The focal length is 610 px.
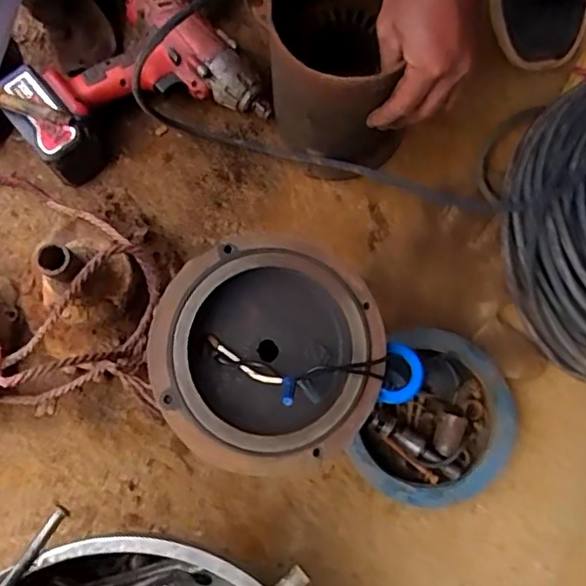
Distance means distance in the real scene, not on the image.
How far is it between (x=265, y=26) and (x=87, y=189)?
0.267 metres

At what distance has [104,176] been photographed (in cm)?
64.5

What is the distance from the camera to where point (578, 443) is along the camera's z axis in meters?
0.599

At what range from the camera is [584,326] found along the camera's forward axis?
565 mm

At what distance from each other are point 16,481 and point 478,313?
1.563 ft

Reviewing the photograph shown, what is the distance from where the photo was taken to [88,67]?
0.636 meters

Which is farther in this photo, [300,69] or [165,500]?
[165,500]

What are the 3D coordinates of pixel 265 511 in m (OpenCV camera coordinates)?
(-0.026, 0.208, 0.594)

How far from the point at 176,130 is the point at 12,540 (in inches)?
16.95

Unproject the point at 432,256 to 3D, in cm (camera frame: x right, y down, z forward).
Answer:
(14.2, -3.7, 61.7)

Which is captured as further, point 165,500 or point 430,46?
point 165,500

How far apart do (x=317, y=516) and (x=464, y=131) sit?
42.6 centimetres

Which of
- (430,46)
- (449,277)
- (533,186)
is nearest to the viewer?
(430,46)

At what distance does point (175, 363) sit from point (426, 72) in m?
0.280

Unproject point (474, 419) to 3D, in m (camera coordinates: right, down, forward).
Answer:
(0.171, 0.118, 0.577)

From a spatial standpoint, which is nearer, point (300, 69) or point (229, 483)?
point (300, 69)

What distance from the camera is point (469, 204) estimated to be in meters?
0.622

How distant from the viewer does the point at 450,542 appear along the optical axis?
1.934ft

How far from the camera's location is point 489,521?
0.592 metres

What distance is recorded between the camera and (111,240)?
57.2cm

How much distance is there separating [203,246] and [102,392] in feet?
0.577

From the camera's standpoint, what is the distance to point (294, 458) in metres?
0.400

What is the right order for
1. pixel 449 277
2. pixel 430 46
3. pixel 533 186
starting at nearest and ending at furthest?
pixel 430 46 < pixel 533 186 < pixel 449 277
